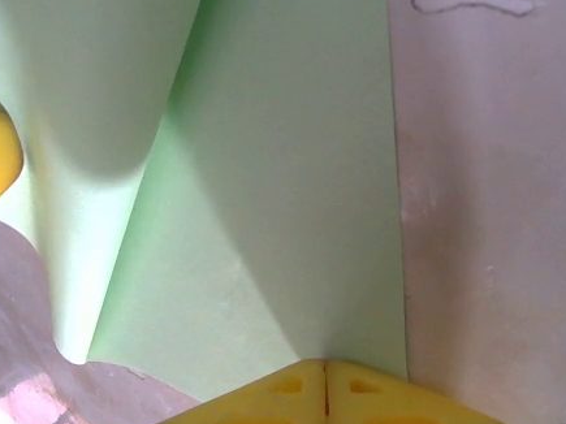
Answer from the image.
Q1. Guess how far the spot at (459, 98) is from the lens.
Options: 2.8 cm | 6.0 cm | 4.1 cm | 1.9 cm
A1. 6.0 cm

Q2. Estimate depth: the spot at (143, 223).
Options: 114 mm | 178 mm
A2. 114 mm

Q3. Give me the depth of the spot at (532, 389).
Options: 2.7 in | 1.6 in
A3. 2.7 in

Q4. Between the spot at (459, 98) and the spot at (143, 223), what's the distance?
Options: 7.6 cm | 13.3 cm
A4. 7.6 cm

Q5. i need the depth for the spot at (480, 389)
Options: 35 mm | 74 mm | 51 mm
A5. 74 mm

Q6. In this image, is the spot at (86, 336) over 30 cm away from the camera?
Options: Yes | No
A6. No

